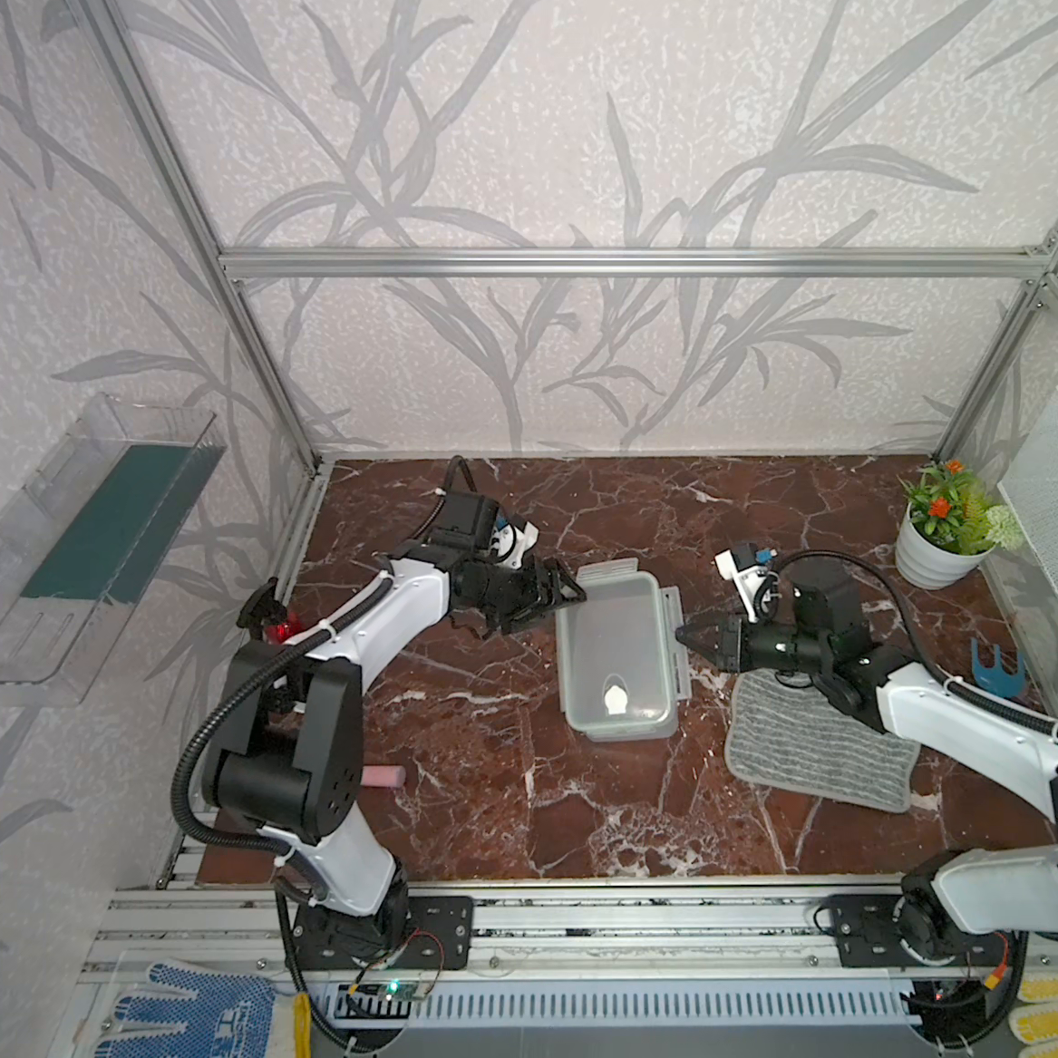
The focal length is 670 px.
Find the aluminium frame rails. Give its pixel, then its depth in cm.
(1042, 263), 95.2 cm
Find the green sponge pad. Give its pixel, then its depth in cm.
(114, 554), 62.8 cm
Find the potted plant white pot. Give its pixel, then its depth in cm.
(920, 562), 99.0 cm
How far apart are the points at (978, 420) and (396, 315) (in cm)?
99.4
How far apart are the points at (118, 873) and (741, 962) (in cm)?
72.8
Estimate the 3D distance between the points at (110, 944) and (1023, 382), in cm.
144.4
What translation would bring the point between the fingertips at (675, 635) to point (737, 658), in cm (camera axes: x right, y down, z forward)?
5.7, 0.9, -9.3
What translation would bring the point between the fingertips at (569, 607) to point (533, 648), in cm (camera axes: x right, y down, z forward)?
-5.8, 7.3, 9.2
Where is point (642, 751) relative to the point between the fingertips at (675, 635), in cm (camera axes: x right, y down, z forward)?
-3.8, 16.5, 5.9
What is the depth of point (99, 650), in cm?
61.4
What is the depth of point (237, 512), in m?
1.047
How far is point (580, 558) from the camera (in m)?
1.089
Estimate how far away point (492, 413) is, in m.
1.198
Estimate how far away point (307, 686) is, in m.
0.504
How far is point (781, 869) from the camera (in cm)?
79.5
